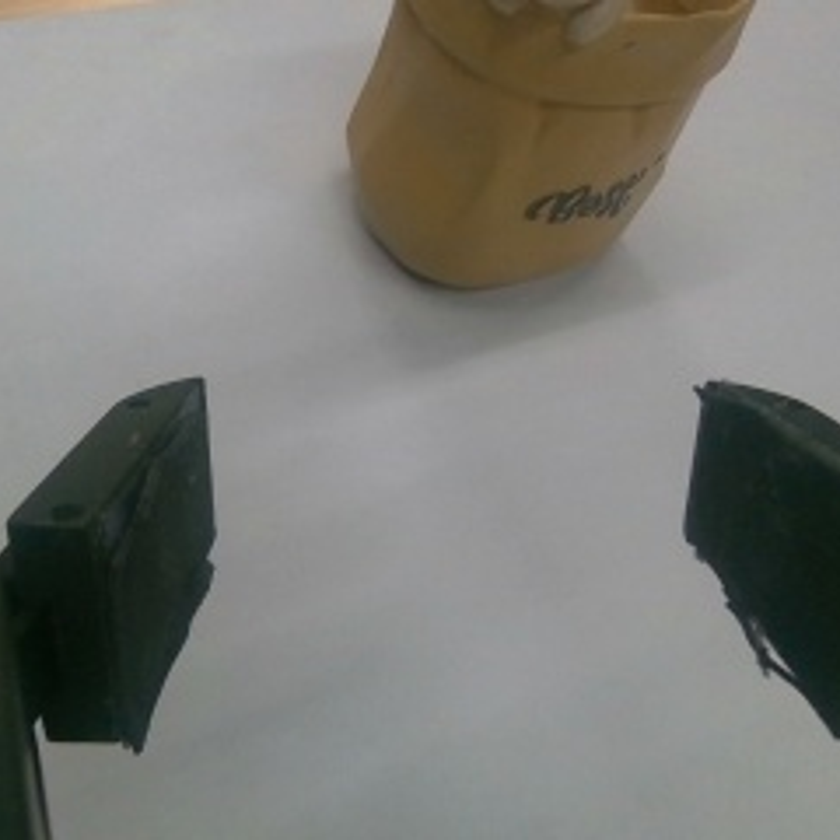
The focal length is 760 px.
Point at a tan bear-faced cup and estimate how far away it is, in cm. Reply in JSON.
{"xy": [526, 99], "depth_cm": 15.7}
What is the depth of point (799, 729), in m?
0.156
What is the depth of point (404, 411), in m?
0.185
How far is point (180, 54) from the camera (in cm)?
24.7
